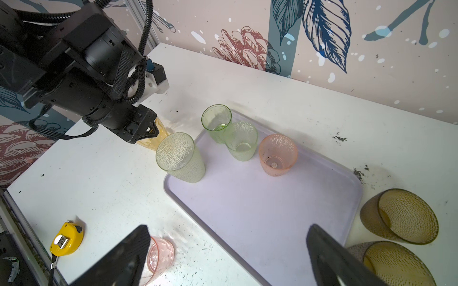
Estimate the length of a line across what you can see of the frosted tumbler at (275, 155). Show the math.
True size ≈ 8.0 cm
Edge pixels: (262, 168), (291, 140)
Size in pixels = √((291 - 262)² + (168 - 140)²) = 40 px
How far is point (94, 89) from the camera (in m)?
0.22
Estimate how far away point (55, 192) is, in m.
0.45
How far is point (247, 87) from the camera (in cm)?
51.8
